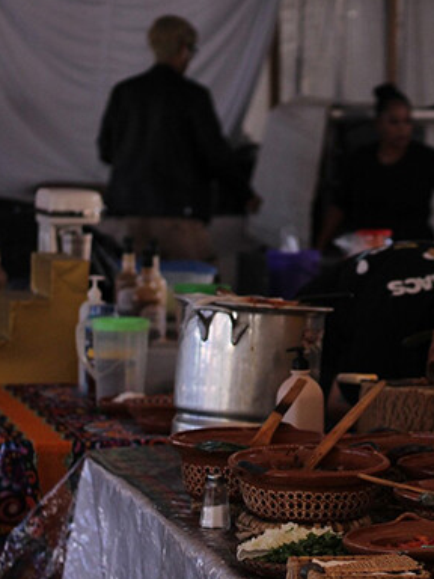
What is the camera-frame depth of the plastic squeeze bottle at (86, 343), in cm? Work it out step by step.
Opposite edges: (98, 275), (83, 394)
True size across the line of sight ≈ 30.8 cm
Size in the image = sqrt((98 - 83)^2 + (394 - 275)^2) = 120 px
Focal length ≈ 1370 px
Distance from the camera = focal length * true size / size in the image = 1370 * 30.8 / 120 = 351.6 cm
